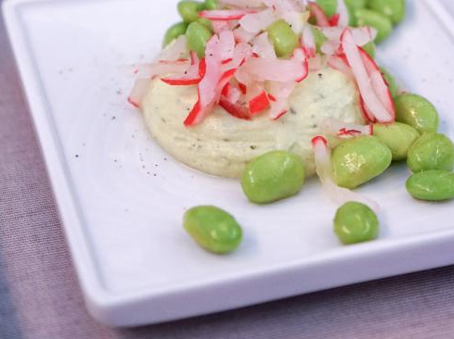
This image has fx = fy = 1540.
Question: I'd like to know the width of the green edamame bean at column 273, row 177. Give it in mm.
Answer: 10 millimeters

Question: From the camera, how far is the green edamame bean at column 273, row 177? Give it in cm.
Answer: 33.0 centimeters

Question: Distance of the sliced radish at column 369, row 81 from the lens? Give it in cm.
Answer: 35.6 centimeters

